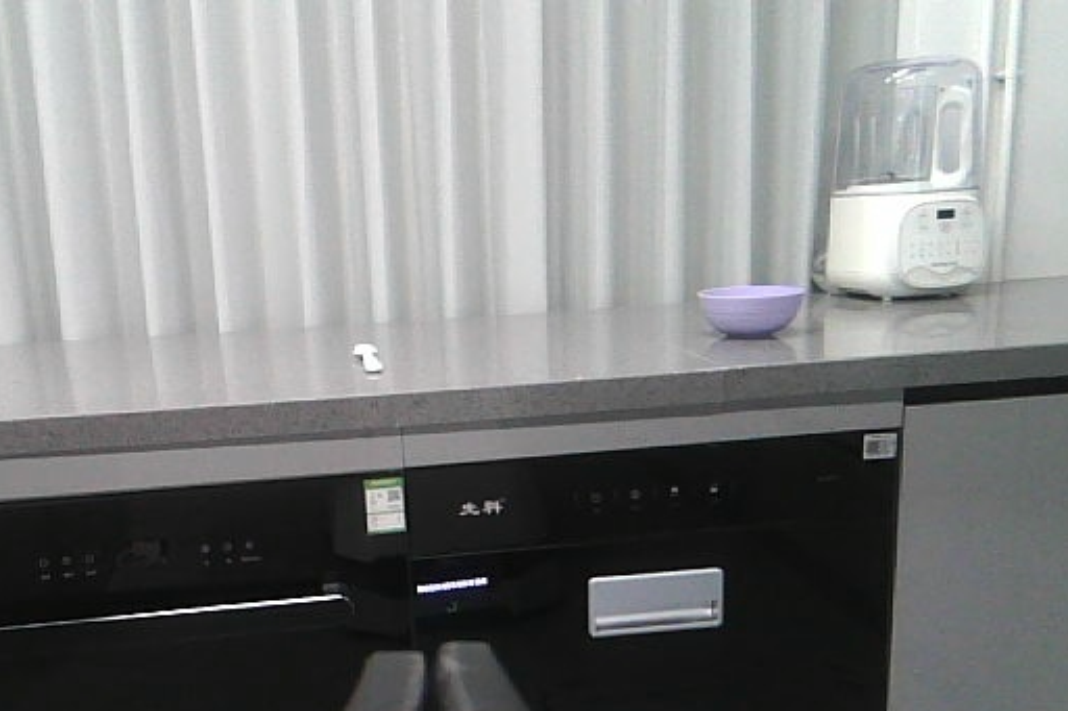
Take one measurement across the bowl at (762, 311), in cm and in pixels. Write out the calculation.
Real size ≈ 11.8 cm
Opposite edges: (704, 311), (797, 311)
Apparent size = 797 - 704 = 93 px
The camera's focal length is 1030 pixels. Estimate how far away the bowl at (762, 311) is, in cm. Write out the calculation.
Depth = focal length × real size / apparent size = 1030 × 11.8 / 93 = 130.7 cm
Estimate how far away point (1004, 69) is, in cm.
165.5
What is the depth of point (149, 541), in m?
1.140
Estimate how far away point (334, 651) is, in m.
1.193
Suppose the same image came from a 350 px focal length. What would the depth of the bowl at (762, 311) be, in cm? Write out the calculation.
Depth = focal length × real size / apparent size = 350 × 11.8 / 93 = 44.4 cm
